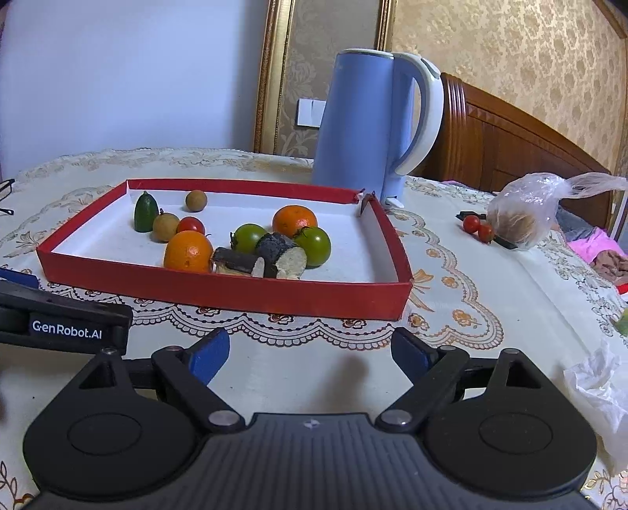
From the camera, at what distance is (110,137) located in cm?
81.1

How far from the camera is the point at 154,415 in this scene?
0.169 feet

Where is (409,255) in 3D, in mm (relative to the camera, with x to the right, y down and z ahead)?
(106, -7, 302)

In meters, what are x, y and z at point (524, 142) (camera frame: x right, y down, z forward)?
(0.942, -0.526, 0.962)

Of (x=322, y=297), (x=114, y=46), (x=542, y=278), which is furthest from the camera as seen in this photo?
(x=114, y=46)

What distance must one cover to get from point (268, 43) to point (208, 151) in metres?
0.413

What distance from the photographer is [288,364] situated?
16.8 centimetres

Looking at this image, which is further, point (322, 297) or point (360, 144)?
point (360, 144)

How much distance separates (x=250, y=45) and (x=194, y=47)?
0.192 m

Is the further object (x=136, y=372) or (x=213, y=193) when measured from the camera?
(x=213, y=193)

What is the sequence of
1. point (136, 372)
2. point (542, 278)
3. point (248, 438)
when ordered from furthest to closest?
point (542, 278) → point (136, 372) → point (248, 438)

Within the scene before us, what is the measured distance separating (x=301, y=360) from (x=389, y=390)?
0.056 meters

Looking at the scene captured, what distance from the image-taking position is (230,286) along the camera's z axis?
184 mm

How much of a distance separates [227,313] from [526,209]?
0.387 m

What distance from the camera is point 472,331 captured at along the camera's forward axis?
0.207 m

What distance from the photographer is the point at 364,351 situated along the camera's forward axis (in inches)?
7.19

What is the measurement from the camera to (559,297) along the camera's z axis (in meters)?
0.264

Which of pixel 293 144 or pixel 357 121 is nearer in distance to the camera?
pixel 357 121

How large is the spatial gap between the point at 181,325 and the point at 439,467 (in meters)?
0.179

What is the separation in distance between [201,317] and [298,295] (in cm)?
7.0

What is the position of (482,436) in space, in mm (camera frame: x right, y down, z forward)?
(35, 36, 44)

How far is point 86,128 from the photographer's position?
76.3 centimetres

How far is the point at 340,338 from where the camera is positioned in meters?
0.191
